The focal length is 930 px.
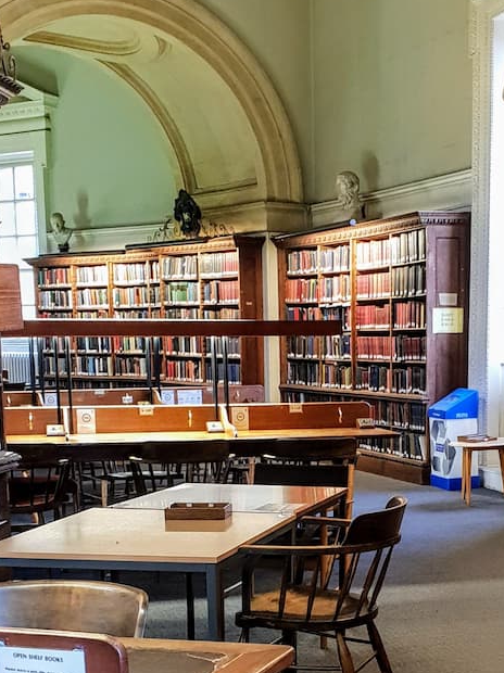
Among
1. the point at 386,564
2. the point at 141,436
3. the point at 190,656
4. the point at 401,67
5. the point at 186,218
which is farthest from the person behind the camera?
the point at 186,218

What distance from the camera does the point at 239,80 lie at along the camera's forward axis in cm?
1070

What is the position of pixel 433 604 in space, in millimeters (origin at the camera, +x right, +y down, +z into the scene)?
(932, 1372, 4629)

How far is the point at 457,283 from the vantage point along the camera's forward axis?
8.29m

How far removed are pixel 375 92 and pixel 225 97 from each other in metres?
1.98

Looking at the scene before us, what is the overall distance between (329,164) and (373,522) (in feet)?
26.6

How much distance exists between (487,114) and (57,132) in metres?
7.42

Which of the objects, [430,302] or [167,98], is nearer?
[430,302]

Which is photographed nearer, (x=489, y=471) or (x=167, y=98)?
(x=489, y=471)

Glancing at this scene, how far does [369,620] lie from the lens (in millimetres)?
3069

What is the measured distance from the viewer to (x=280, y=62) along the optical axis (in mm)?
10830

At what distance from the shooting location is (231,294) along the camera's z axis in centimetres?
1100

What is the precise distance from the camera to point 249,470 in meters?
5.50

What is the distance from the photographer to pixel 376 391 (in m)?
9.09

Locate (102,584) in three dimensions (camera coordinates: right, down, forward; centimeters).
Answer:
(-36, 60, 224)

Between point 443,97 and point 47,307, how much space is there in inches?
254

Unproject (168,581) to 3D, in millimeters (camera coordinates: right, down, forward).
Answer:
(-488, 1430, 5387)

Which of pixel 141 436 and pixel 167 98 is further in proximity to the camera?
pixel 167 98

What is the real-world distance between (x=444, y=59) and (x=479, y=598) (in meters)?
5.70

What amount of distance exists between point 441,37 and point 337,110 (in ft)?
6.23

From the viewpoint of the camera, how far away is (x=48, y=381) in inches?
504

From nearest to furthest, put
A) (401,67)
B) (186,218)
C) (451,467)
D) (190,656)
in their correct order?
(190,656) < (451,467) < (401,67) < (186,218)

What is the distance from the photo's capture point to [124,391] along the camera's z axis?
26.7 feet
